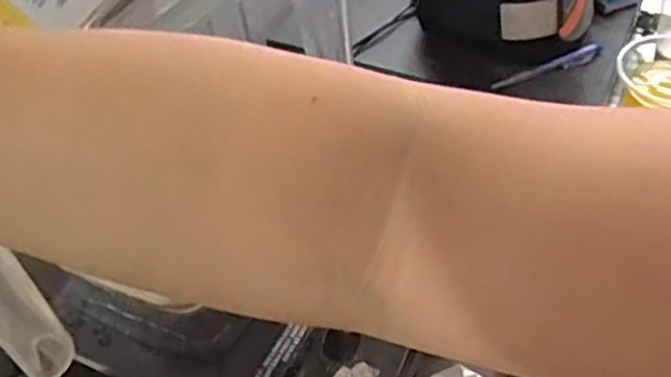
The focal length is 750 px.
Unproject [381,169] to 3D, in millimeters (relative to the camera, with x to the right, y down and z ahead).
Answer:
(13, -5, 204)

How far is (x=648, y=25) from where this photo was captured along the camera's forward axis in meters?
0.962

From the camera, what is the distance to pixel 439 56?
76.5 centimetres

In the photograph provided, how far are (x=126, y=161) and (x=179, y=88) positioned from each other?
0.079 feet

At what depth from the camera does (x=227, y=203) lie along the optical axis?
0.691 feet

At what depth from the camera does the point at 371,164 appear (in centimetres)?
20.4

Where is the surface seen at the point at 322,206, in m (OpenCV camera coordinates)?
(-0.003, 0.005, 0.208)

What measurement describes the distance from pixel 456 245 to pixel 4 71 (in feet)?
0.424

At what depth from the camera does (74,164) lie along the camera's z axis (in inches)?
8.41

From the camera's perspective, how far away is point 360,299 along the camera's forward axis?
218 millimetres

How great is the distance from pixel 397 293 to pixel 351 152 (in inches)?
1.64

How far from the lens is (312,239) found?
0.211 meters

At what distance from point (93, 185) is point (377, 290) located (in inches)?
3.20

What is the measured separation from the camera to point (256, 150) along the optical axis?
20.9 centimetres

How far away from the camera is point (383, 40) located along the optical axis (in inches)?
33.83

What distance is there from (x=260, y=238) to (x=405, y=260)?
0.041 m

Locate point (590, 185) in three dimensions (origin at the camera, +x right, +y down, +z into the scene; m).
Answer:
(0.064, -0.001, 0.181)
